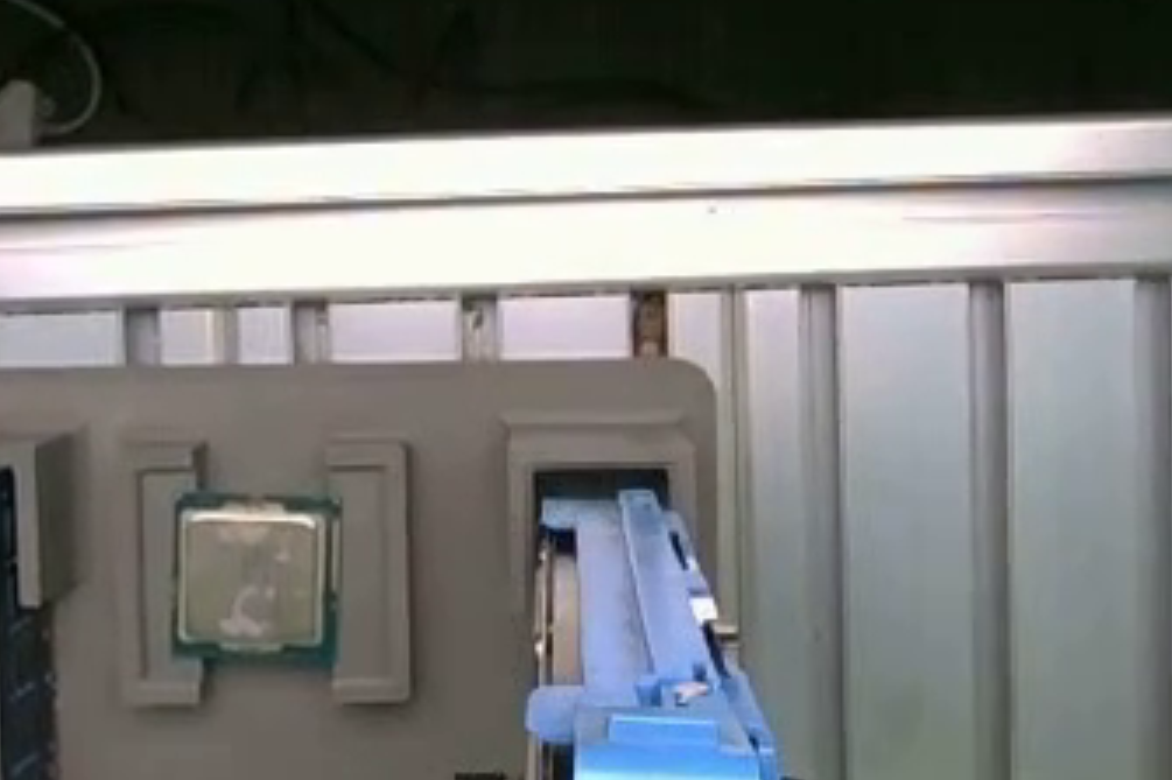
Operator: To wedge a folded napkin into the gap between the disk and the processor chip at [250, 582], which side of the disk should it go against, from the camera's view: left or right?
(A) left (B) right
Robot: (A) left
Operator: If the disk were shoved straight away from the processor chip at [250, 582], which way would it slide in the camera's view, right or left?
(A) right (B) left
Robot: (A) right
